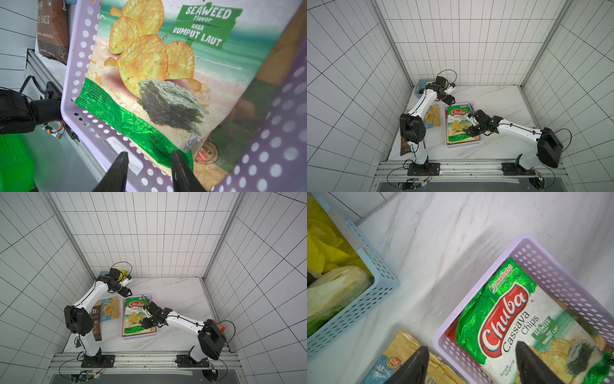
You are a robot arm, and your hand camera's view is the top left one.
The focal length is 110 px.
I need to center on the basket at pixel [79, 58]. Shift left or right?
left
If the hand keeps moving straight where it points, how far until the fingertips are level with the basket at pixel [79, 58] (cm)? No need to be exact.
12 centimetres
